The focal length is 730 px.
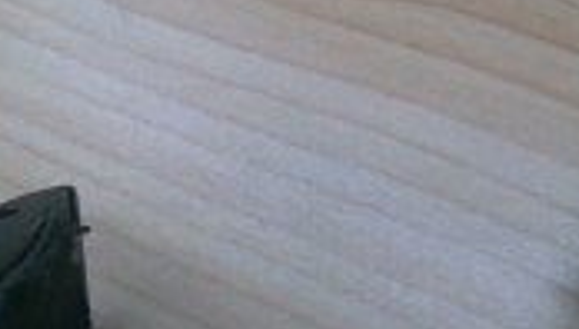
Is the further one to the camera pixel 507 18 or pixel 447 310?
pixel 507 18

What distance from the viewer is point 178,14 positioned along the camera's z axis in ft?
0.43

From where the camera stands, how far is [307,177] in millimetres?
116

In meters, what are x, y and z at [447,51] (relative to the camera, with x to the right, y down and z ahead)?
(0.028, -0.020, 0.128)

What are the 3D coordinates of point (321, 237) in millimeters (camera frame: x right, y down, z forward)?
(5, 11, 111)

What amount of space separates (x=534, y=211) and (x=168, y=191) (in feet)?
0.19

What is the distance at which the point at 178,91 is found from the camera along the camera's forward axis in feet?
0.41

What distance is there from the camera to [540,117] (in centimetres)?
12.1

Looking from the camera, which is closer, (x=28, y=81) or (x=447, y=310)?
(x=447, y=310)

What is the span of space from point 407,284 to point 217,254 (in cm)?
2.9

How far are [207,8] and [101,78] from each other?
23 mm

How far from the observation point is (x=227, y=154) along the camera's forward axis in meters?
0.12

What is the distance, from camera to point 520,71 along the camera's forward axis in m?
0.12

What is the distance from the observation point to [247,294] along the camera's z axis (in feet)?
0.35

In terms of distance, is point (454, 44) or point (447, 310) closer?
point (447, 310)

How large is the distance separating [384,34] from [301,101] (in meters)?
0.02

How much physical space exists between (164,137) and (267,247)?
26 mm

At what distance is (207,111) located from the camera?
0.401 feet

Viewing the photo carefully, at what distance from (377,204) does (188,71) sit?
0.04 metres

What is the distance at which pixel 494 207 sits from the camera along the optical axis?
0.11 meters

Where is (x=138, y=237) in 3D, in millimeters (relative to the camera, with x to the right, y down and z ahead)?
(-23, 11, 111)
